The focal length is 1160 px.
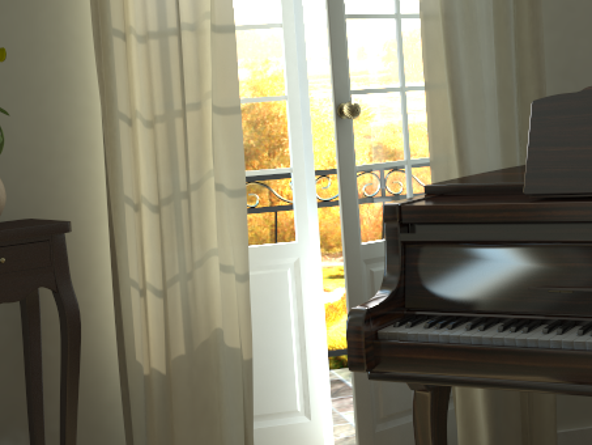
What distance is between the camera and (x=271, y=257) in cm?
464

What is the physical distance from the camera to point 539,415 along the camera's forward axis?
441 centimetres

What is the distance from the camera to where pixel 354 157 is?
4.41 metres

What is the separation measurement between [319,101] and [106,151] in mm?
7939

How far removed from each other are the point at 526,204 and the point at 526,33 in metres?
1.51

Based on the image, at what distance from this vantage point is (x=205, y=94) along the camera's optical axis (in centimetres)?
413

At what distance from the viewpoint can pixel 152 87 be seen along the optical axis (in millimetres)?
3985

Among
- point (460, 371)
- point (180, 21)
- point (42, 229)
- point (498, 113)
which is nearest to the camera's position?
point (460, 371)

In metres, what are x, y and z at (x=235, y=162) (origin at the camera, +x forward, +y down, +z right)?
(4.09, -0.21, -0.21)

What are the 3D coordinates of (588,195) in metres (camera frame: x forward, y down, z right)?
(2.95, -0.07, 0.74)

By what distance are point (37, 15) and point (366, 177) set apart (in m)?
1.38

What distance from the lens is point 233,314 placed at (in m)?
4.16

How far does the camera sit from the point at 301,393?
4.72 metres

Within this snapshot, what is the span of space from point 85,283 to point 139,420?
521mm

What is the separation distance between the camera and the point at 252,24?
4566 millimetres

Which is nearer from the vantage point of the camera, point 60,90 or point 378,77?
point 60,90

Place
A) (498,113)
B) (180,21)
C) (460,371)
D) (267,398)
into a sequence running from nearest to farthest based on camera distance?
(460,371) → (180,21) → (498,113) → (267,398)

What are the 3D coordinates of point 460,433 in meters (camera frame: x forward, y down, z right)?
(4.37, 0.77, 0.60)

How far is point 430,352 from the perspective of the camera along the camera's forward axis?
9.58ft

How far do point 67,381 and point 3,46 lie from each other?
3.93 ft

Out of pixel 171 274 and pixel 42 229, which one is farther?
pixel 171 274

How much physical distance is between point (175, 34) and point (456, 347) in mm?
1684

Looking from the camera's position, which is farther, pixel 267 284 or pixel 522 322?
pixel 267 284
